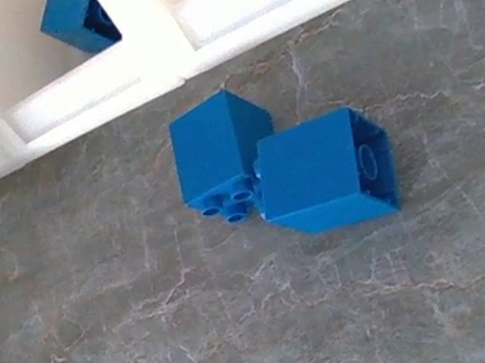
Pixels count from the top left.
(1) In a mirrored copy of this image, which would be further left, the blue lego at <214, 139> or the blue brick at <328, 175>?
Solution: The blue brick.
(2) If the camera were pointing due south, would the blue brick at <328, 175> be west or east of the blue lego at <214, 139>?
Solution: West.
